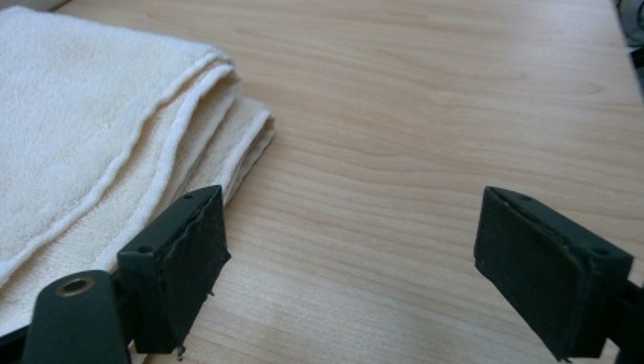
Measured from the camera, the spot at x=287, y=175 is 6.7 inches away.
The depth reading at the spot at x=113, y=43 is 6.2 inches.
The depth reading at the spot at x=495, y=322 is 4.9 inches.
